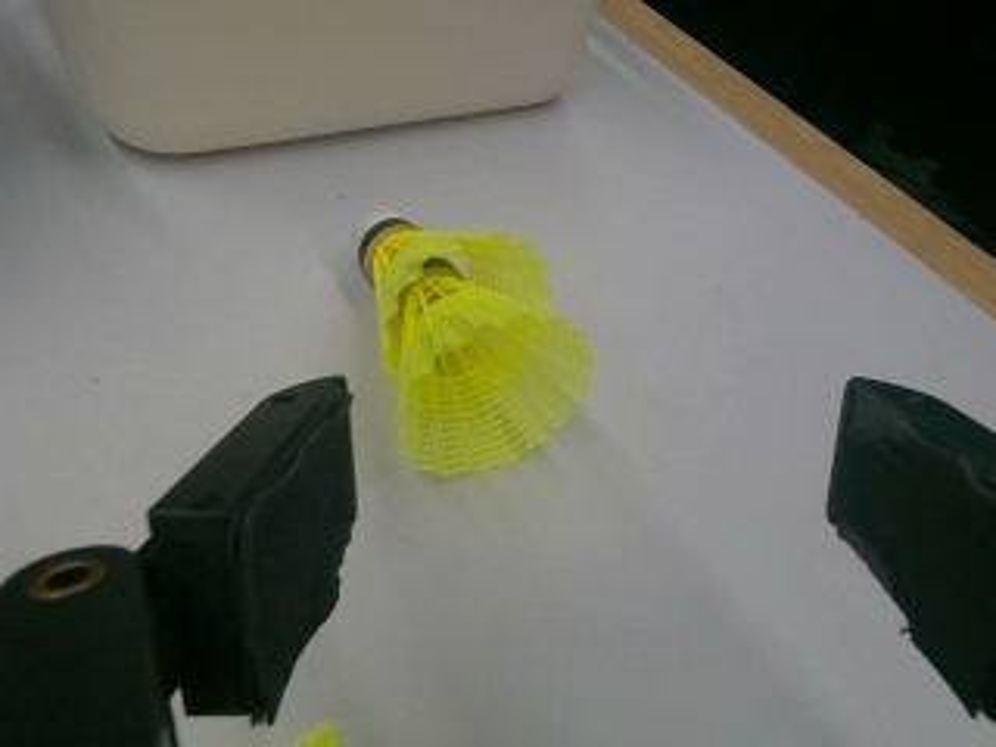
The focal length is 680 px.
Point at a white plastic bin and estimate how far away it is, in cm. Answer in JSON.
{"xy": [203, 73], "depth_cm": 25.7}
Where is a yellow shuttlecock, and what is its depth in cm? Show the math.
Position in the image: (487, 362)
Opposite edges: (459, 231), (507, 459)
Apparent size = sqrt((507 - 459)^2 + (459 - 231)^2) = 233 px
Physical size ≈ 7.8 cm
Depth = focal length * physical size / apparent size = 680 * 7.8 / 233 = 22.8 cm
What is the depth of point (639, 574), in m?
0.215
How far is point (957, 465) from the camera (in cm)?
7.3
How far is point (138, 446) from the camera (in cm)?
20.4
